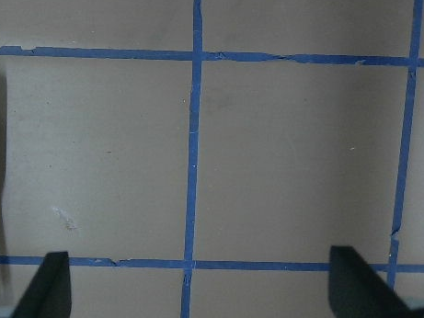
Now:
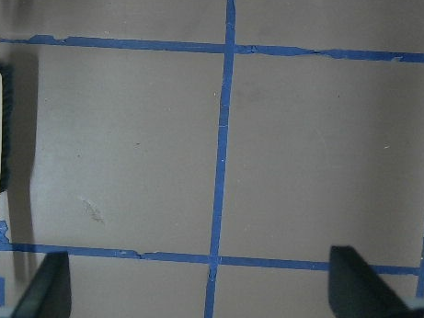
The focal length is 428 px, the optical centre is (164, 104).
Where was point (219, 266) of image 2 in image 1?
[193, 270]
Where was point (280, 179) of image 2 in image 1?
[250, 183]
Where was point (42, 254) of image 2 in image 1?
[16, 264]
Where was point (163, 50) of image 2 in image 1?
[131, 58]
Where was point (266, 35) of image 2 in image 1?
[233, 41]
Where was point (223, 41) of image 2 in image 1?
[190, 49]
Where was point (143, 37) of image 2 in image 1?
[112, 46]
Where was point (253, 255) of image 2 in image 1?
[226, 258]
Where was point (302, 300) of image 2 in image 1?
[275, 301]
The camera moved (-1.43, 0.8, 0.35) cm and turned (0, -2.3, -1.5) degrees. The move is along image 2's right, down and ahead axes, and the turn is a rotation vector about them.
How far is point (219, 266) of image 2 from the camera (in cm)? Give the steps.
Match in image 1: (193, 270)
Lens distortion: small
With the camera's turn undone = (193, 270) rotated by (0, 2.3, 1.5) degrees = (206, 271)
Parallax in x = 206 − 219 = -13 px
Pixels from centre = 206 − 164 = 42 px
Depth = (focal length × move right − pixels from centre × move ahead) / parallax = (428 × (-1.43) − 42 × 0.35) / (-13) = (-612.04 − 14.7) / (-13) = -626.74 / (-13) = 48.2 cm
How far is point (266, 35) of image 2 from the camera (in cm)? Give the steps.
Match in image 1: (233, 41)
Lens distortion: small
With the camera's turn undone = (233, 41) rotated by (0, 2.3, 1.5) degrees = (252, 43)
Parallax in x = 252 − 266 = -14 px
Pixels from centre = 252 − 164 = 88 px
Depth = (focal length × move right − pixels from centre × move ahead) / parallax = (428 × (-1.43) − 88 × 0.35) / (-14) = (-612.04 − 30.8) / (-14) = -642.84 / (-14) = 45.9 cm
